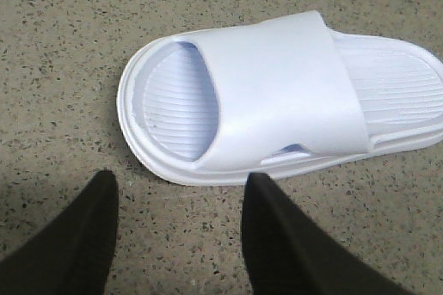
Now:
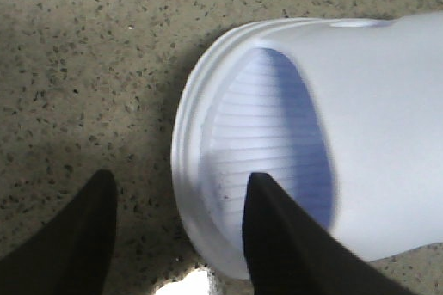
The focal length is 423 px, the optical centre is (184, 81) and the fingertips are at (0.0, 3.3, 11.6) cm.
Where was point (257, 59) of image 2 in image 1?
[178, 52]
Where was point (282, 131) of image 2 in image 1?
[195, 90]
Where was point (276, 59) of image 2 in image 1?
[189, 49]
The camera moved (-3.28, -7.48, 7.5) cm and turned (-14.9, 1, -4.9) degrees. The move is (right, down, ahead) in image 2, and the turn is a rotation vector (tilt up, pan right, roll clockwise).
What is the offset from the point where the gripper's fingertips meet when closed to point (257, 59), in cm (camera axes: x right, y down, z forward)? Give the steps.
In image 1: (178, 52)
Lens distortion: small
With the camera's turn undone = (178, 52) rotated by (14.9, -1, 4.9) degrees = (178, -64)
Shift in y = -64 - 59 = -123 px
Pixels from centre = -64 - 81 = -145 px
Depth = (focal length * move down - pixels from centre * move ahead) / shift = (423 * (-7.48) - (-145) * 7.5) / (-123) = (-3164.04 - (-1087.5)) / (-123) = -2076.54 / (-123) = 16.9 cm
Right of the camera = (x - centre x) * depth / focal length = (257 - 184) * 16.9 / 423 = 2.9 cm
Down from the camera = (y - centre y) * depth / focal length = (59 - 81) * 16.9 / 423 = -0.9 cm
Offset = (right, down, depth) - fingertips = (2.9, -0.9, 16.9) - (0.0, 3.3, 11.6) = (2.9, -4.2, 5.3) cm
Is that point where the fingertips would close? no
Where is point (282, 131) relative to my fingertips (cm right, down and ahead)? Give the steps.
In image 1: (195, 90)
Lens distortion: small
With the camera's turn undone = (195, 90) rotated by (14.9, -1, 4.9) degrees = (192, -21)
Shift in y = -21 - 131 = -152 px
Pixels from centre = -21 - 81 = -102 px
Depth = (focal length * move down - pixels from centre * move ahead) / shift = (423 * (-7.48) - (-102) * 7.5) / (-152) = (-3164.04 - (-765)) / (-152) = -2399.04 / (-152) = 15.8 cm
Right of the camera = (x - centre x) * depth / focal length = (282 - 184) * 15.8 / 423 = 3.7 cm
Down from the camera = (y - centre y) * depth / focal length = (131 - 81) * 15.8 / 423 = 1.9 cm
Offset = (right, down, depth) - fingertips = (3.7, 1.9, 15.8) - (0.0, 3.3, 11.6) = (3.7, -1.4, 4.2) cm
Is that point where the fingertips would close? no
